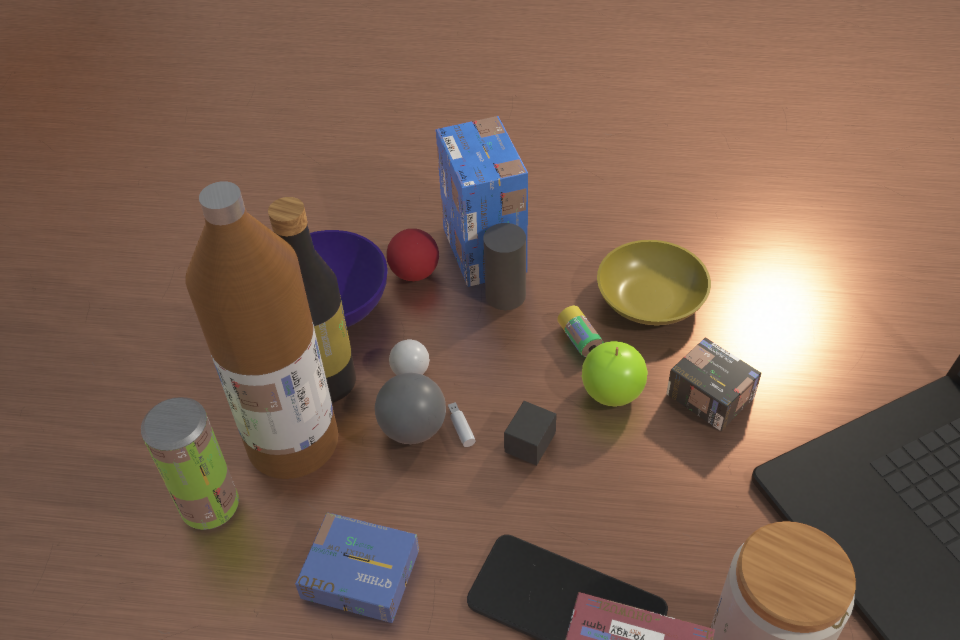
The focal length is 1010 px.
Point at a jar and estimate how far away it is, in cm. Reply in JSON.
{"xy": [786, 587], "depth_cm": 69.9}
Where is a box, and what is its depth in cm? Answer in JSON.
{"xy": [713, 383], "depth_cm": 94.7}
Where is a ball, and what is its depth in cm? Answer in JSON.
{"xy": [412, 254], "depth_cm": 106.0}
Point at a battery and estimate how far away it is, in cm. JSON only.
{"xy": [579, 330], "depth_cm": 101.5}
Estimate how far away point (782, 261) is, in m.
1.10
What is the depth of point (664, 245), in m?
1.09
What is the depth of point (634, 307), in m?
1.06
